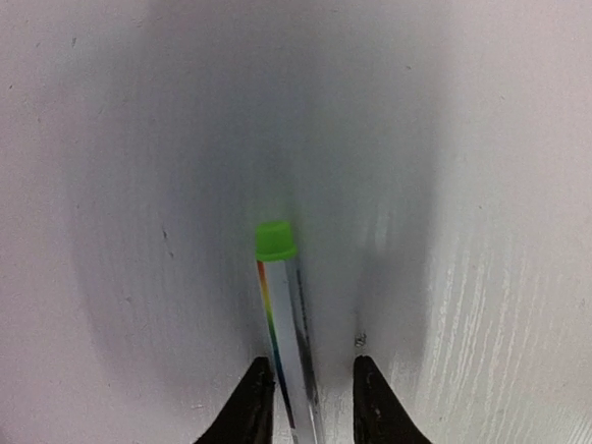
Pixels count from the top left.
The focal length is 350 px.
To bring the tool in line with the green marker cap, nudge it left.
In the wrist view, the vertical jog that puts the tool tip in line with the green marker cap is 38 mm up.
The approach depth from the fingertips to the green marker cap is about 12 mm.
